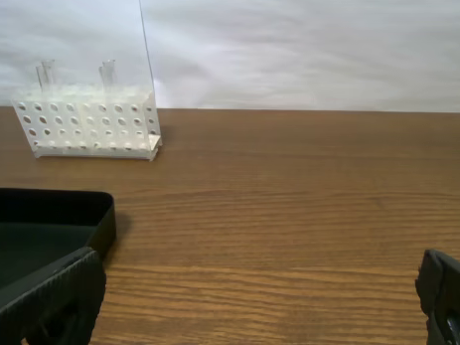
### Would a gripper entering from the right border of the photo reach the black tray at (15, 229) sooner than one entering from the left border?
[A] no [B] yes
A

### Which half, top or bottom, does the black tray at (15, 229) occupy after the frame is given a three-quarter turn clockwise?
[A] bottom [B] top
A

